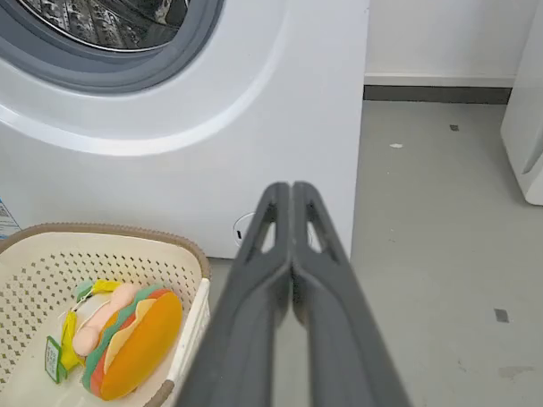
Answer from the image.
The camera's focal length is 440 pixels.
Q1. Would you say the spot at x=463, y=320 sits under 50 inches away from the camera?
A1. yep

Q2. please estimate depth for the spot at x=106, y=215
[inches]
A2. The depth is 25.9 inches.

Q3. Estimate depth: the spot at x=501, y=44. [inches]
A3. I'd estimate 34.5 inches.

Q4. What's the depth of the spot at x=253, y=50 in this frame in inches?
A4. Roughly 17.7 inches.

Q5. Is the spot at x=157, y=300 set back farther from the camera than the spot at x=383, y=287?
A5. nope

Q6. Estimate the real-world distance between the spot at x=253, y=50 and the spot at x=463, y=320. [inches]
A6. It's about 18.4 inches.

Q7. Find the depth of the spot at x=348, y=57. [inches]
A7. It's 16.5 inches away.

